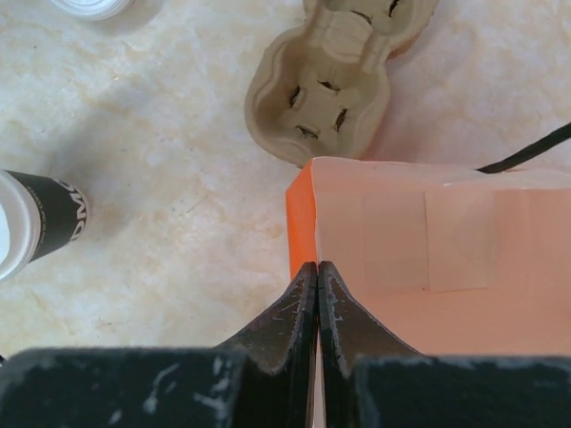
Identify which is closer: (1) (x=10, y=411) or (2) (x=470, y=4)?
(1) (x=10, y=411)

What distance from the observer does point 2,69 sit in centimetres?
41.2

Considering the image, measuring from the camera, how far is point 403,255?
1.207 feet

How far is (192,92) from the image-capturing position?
1.328ft

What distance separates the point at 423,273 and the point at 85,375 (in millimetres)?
368

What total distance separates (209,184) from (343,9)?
202mm

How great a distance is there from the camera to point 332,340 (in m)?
0.080

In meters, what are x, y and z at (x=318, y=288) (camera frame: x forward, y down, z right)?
(0.115, 0.021, 0.010)

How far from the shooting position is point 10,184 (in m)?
0.307

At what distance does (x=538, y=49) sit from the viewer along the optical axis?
1.263 feet

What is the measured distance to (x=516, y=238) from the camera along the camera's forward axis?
35.0cm

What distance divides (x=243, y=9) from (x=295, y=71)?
10.1 cm

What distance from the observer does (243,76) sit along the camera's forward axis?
40.1 centimetres

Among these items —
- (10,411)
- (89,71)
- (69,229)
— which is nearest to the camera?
(10,411)

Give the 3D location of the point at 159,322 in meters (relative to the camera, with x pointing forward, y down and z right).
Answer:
(0.425, 0.109, -0.124)

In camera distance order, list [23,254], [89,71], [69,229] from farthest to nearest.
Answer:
[89,71] → [69,229] → [23,254]

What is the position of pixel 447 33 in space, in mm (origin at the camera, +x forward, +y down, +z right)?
(388, -178, 160)

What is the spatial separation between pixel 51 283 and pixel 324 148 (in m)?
0.299

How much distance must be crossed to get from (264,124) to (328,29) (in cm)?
9.0

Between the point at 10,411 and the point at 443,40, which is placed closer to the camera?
the point at 10,411

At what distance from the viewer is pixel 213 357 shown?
3.4 cm

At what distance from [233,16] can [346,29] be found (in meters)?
0.134
